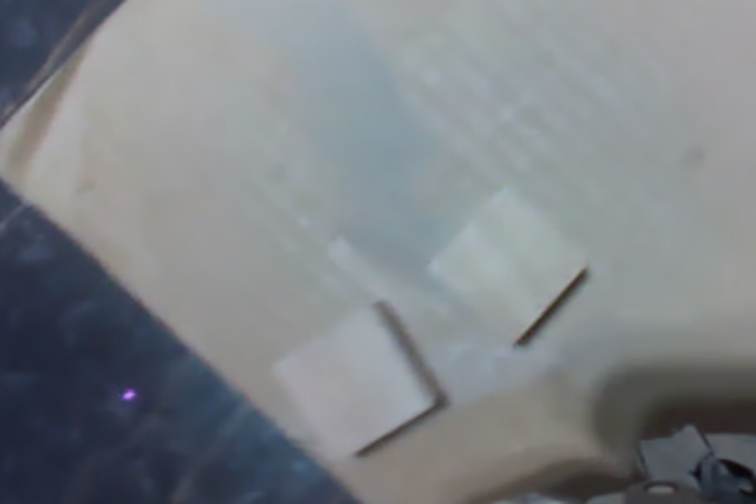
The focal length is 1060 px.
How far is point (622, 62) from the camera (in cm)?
30.7
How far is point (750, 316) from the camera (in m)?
0.305
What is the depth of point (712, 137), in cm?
30.7
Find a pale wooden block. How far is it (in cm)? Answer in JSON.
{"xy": [359, 389], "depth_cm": 27.0}
